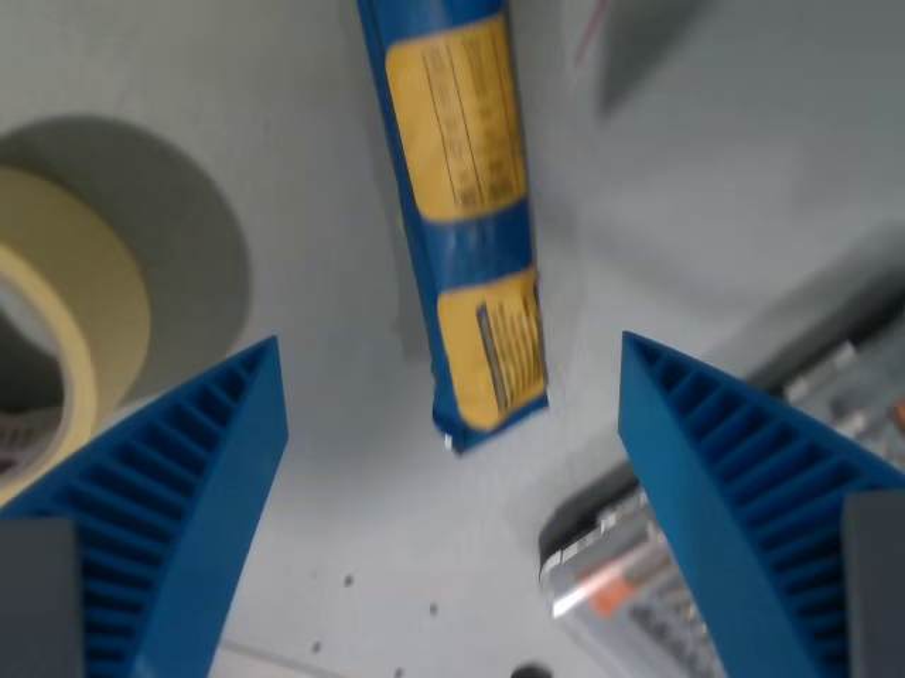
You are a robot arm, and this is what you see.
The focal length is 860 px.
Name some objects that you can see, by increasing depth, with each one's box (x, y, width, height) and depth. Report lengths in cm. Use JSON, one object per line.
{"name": "masking tape roll", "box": [0, 168, 150, 338], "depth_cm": 24.6}
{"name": "clear plastic package", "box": [540, 291, 365, 387], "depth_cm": 31.3}

